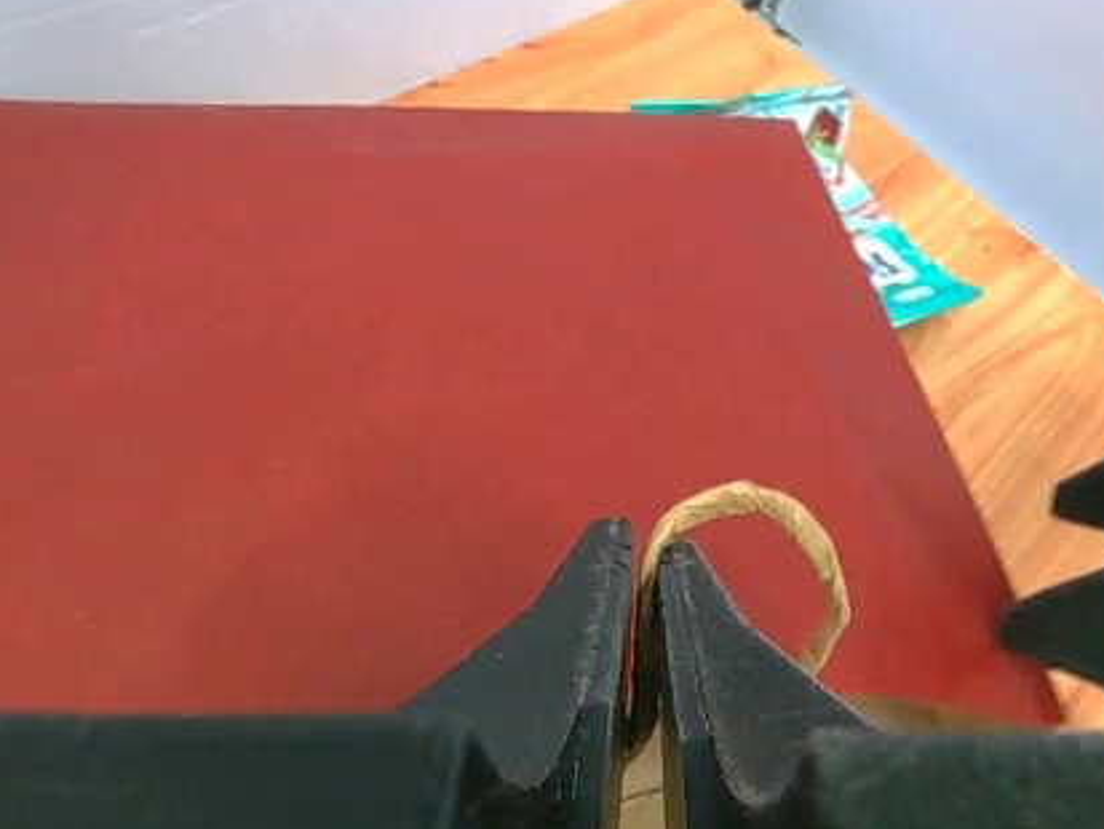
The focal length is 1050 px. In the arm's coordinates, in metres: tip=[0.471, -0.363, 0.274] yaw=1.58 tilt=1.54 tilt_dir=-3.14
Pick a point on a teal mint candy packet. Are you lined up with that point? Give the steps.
Teal mint candy packet: at (912, 287)
Where the gripper would land if it went straight down: (536, 789)
Error right in the picture: about 0.185 m
Error up in the picture: about 0.314 m
Picture right, in the arm's axes = (cos(yaw), sin(yaw)) = (cos(1.58), sin(1.58)) = (-0.009, 1.000)
Picture up, in the arm's axes = (-sin(yaw), cos(yaw)) = (-1.000, -0.009)
Move = error right * picture right + error up * picture up = 0.185 * (-0.009, 1.000) + 0.314 * (-1.000, -0.009) = (-0.316, 0.182) m
Target = tip + move = (0.471, -0.363) + (-0.316, 0.182) = (0.155, -0.181) m
Distance to move = sqrt((-0.316)^2 + 0.182^2) = 0.365 m
Lined up (within 0.02 m)? 0.365 >= 0.02, so no
